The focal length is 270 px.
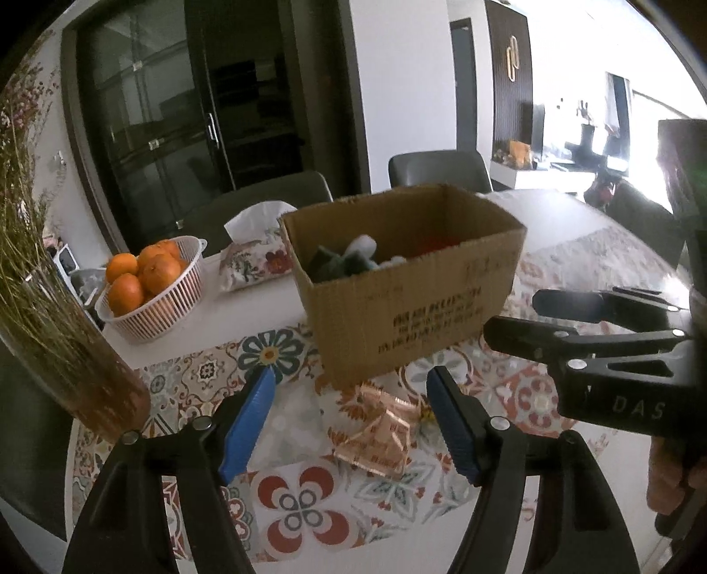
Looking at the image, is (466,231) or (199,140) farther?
(199,140)

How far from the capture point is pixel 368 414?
26.7 centimetres

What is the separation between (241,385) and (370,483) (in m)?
0.193

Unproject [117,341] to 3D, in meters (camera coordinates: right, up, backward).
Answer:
(-0.456, -0.081, -0.383)

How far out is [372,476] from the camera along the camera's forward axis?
0.216 meters

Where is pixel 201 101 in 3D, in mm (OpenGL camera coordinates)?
(-736, 985, -922)

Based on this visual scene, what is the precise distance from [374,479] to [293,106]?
1.627m

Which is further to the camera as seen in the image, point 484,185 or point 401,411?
point 484,185

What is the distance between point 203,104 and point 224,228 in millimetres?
985

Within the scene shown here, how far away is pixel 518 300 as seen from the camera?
36.2cm

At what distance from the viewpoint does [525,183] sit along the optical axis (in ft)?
6.922

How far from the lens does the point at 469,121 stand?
2.344 meters

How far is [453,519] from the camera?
0.171m

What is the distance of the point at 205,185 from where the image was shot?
1.221 metres

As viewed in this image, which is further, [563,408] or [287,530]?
[287,530]

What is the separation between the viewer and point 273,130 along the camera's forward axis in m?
1.264

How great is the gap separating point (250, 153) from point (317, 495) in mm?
1579
